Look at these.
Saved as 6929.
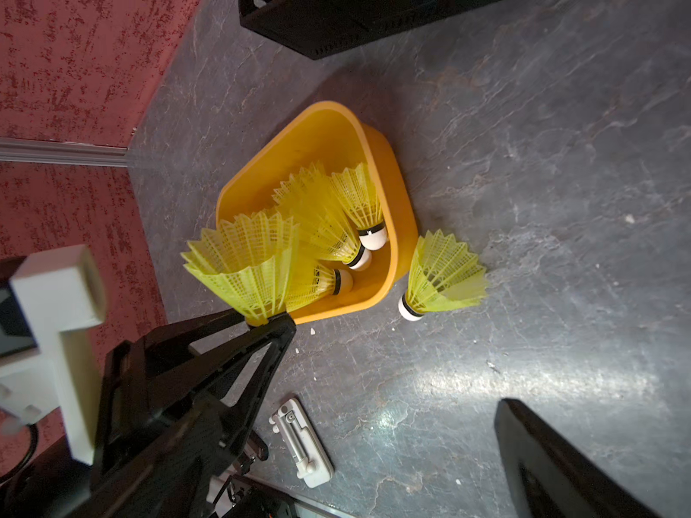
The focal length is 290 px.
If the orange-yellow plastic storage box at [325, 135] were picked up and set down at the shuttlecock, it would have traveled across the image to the right.
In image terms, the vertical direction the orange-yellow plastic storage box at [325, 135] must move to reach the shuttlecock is down.
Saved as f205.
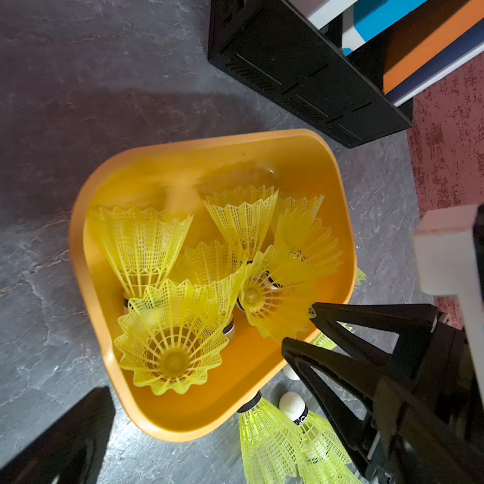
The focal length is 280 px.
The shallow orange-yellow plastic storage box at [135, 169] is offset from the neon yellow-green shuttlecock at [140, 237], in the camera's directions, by 0.2 cm to the left, 3.7 cm up and 0.3 cm back.
